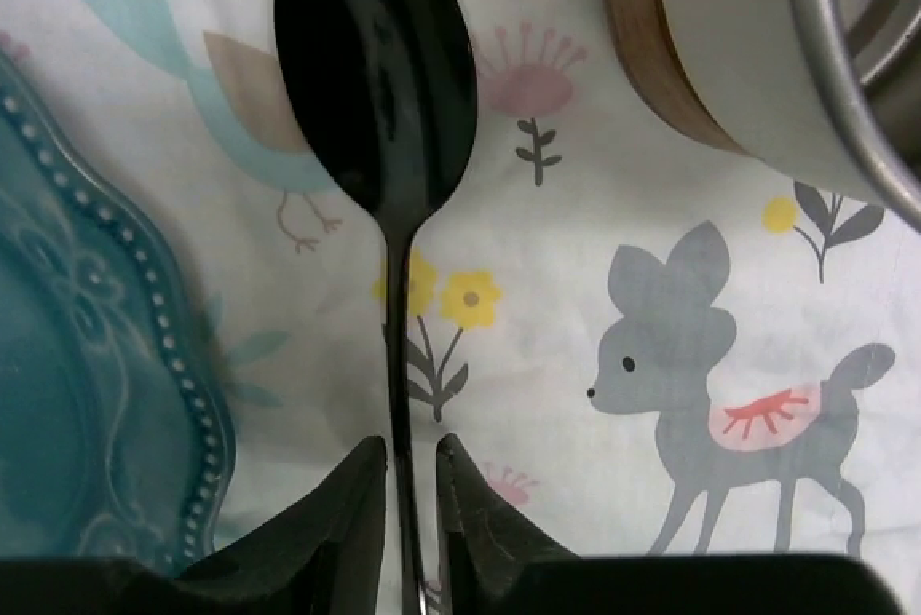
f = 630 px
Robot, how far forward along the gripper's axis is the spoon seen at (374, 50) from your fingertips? About 4 centimeters along the axis.
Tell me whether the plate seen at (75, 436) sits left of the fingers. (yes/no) yes
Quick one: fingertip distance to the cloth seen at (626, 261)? Around 6 centimeters, I'd say.
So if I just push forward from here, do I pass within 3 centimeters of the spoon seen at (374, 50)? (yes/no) no
